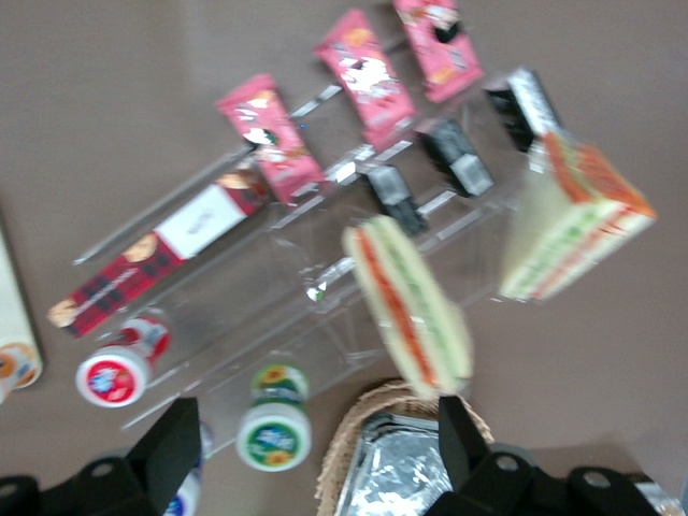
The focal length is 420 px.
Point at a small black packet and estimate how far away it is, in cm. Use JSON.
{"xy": [449, 149], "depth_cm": 35.8}
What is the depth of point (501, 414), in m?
0.612
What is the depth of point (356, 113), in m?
0.477
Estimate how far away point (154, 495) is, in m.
0.106
